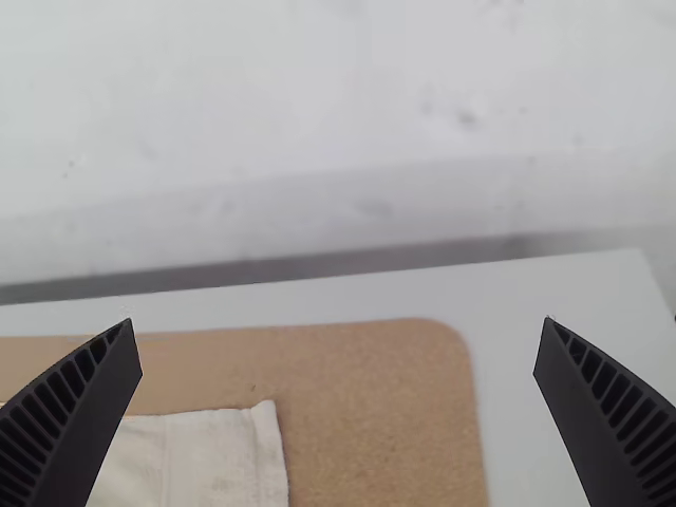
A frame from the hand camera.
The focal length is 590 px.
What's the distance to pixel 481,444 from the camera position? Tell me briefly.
Pixel 481,444 sits about 0.357 m away.
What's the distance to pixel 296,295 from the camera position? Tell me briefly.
Pixel 296,295 sits about 0.497 m away.
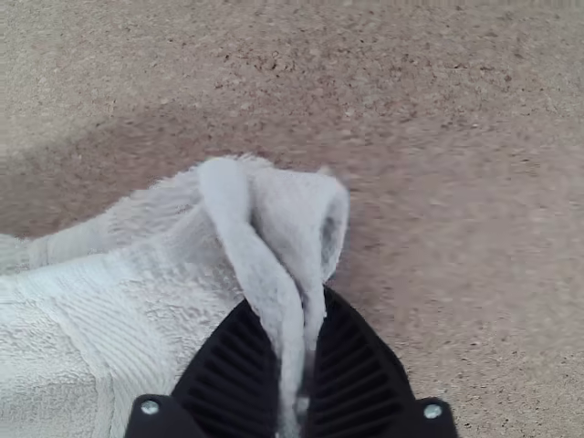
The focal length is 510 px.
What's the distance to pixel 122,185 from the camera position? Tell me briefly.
Pixel 122,185 sits about 0.126 m away.
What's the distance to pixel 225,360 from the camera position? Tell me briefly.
Pixel 225,360 sits about 0.106 m away.
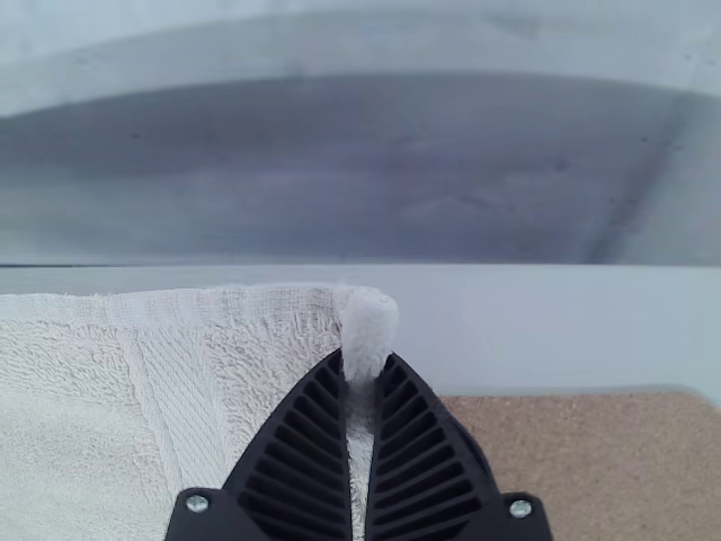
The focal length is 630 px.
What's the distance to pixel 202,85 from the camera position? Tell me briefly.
Pixel 202,85 sits about 0.408 m away.
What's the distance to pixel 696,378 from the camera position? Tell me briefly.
Pixel 696,378 sits about 0.244 m away.
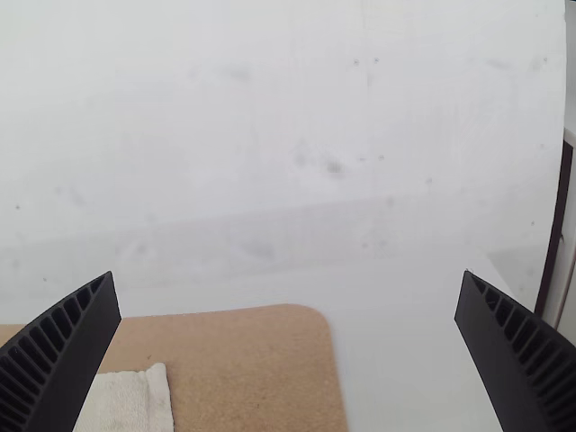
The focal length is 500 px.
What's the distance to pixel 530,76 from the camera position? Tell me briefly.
Pixel 530,76 sits about 0.727 m away.
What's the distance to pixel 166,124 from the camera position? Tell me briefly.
Pixel 166,124 sits about 0.723 m away.
